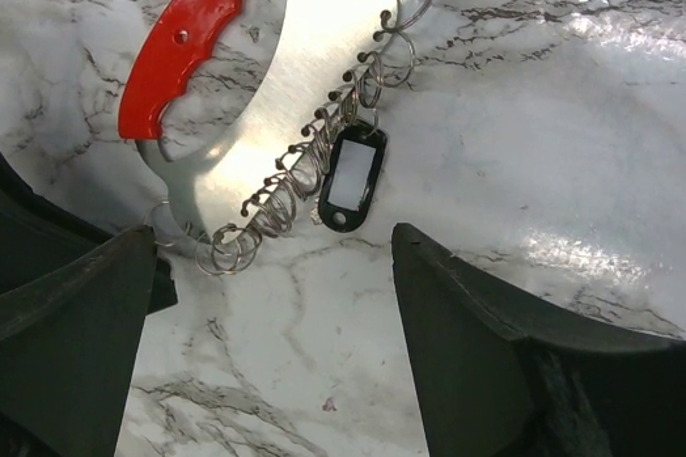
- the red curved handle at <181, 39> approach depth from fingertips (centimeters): 11.4
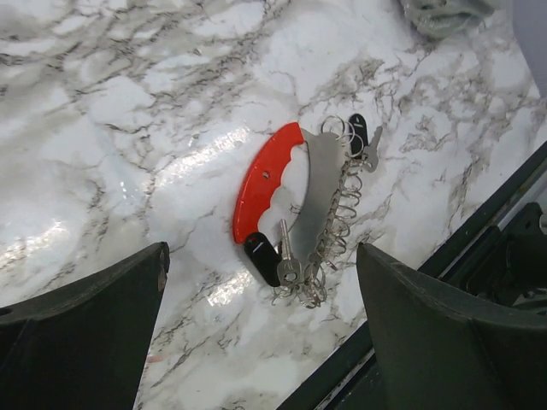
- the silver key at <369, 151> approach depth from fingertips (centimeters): 17.7
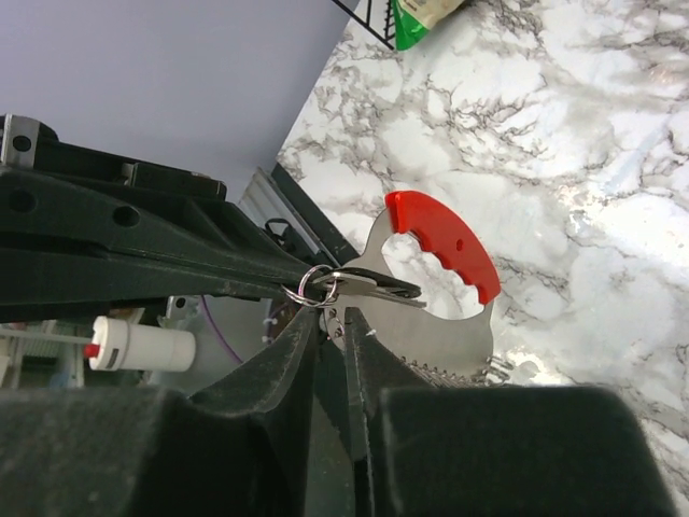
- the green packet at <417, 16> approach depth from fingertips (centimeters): 42.3
